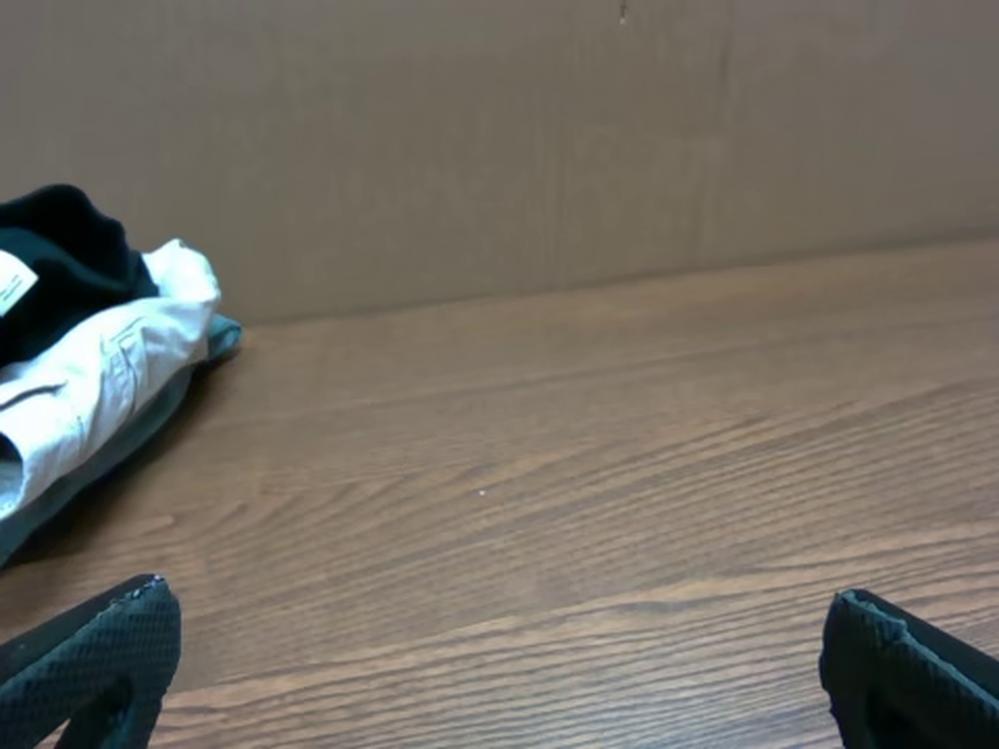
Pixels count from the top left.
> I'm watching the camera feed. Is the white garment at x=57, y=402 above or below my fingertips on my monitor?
above
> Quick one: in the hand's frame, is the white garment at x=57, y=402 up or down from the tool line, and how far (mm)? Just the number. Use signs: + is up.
-74
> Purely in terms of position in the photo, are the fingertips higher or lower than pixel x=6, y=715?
higher
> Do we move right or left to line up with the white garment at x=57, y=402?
left
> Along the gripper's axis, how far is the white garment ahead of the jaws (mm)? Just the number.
200
